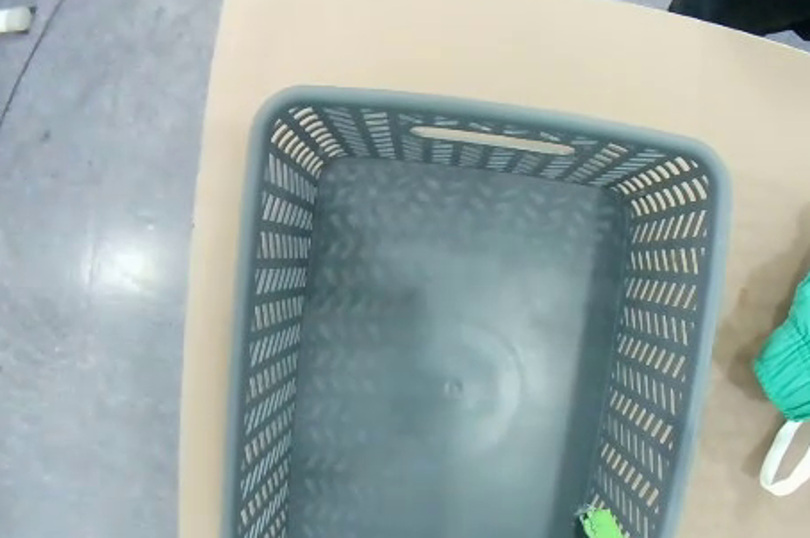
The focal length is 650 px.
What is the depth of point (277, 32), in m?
0.385
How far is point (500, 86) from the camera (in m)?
0.387
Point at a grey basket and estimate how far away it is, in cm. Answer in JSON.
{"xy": [477, 282], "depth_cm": 40.1}
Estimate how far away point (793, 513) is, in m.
0.423
